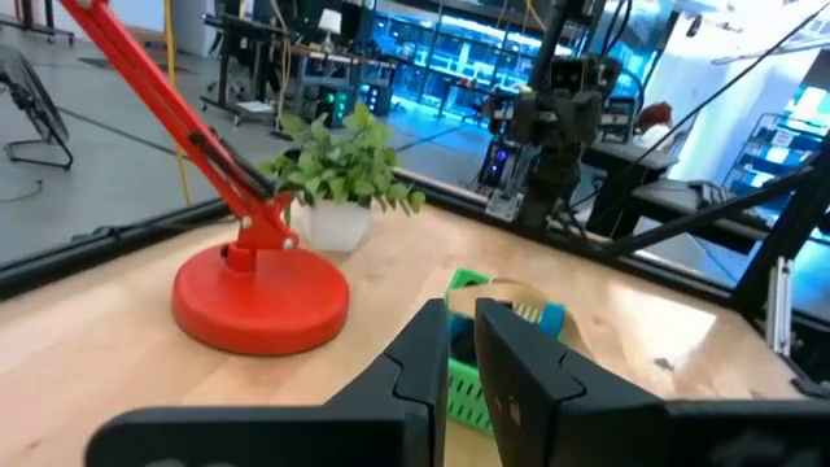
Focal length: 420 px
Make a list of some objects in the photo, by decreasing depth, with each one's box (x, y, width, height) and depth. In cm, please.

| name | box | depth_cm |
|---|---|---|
| computer tower | [314, 88, 41, 40] | 518.2 |
| black desk | [292, 45, 104, 70] | 502.5 |
| white table lamp | [318, 9, 23, 44] | 464.0 |
| black desk | [200, 13, 85, 112] | 429.3 |
| black fan | [0, 45, 74, 125] | 230.4 |
| black desk | [581, 143, 97, 96] | 113.5 |
| black desk | [625, 179, 144, 75] | 106.5 |
| potted green plant | [262, 104, 163, 148] | 42.5 |
| red desk lamp | [61, 0, 288, 355] | 33.9 |
| green plastic basket | [445, 269, 120, 166] | 29.4 |

